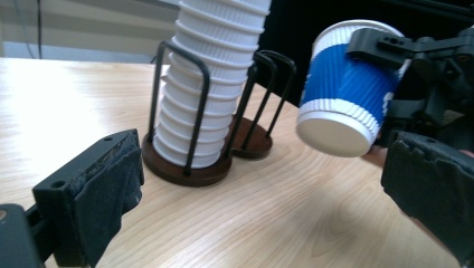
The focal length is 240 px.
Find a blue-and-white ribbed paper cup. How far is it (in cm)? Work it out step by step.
Location: (351, 86)
Endpoints: (307, 77), (391, 97)
Size in pixels = sqrt((391 - 307)**2 + (97 - 77)**2) = 86 px
Real size ~ 6.2 cm
Depth = focal length * real size / size in pixels = 240 * 6.2 / 86 = 17.3 cm
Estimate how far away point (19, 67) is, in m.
0.35
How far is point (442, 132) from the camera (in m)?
0.20
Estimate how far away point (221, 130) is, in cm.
25.3
